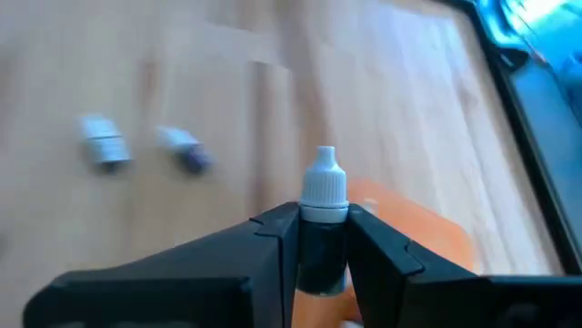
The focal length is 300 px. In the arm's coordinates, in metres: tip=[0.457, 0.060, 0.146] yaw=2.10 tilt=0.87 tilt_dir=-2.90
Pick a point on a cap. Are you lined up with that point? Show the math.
Cap: at (324, 203)
Going straight down, the gripper lands at: (326, 214)
Offset right in the image ~ -0.006 m
Offset up in the image ~ -0.001 m
Image right, in the arm's axes = (cos(yaw), sin(yaw)) = (cos(2.10), sin(2.10)) = (-0.505, 0.863)
Image up, in the arm's axes = (-sin(yaw), cos(yaw)) = (-0.863, -0.505)
Move = offset right * image right + offset up * image up = -0.006 * (-0.505, 0.863) + (-0.001) * (-0.863, -0.505) = (0.004, -0.005) m
Target = tip + move = (0.457, 0.060) + (0.004, -0.005) = (0.461, 0.055) m
Distance to move = sqrt(0.004**2 + (-0.005)**2) = 0.006 m
Lined up (within 0.02 m)? 0.006 < 0.02, so yes
